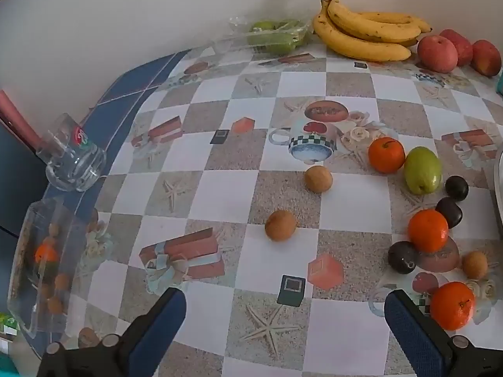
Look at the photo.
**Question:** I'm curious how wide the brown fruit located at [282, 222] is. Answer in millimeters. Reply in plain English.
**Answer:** The true width of the brown fruit located at [282, 222] is 24 millimeters.

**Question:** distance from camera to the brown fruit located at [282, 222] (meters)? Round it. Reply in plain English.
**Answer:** The brown fruit located at [282, 222] appears at a camera distance of 0.20 meters.

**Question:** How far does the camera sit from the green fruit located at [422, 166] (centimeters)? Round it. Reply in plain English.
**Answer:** The green fruit located at [422, 166] appears at a camera distance of 18 centimeters.

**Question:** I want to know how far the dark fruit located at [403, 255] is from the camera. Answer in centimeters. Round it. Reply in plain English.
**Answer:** Relative to the camera, the dark fruit located at [403, 255] sits at a depth of 17 centimeters.

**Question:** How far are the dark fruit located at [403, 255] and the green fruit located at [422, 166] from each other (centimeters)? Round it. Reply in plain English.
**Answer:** In the real scene, the dark fruit located at [403, 255] and the green fruit located at [422, 166] are separated by 8 centimeters, point to point.

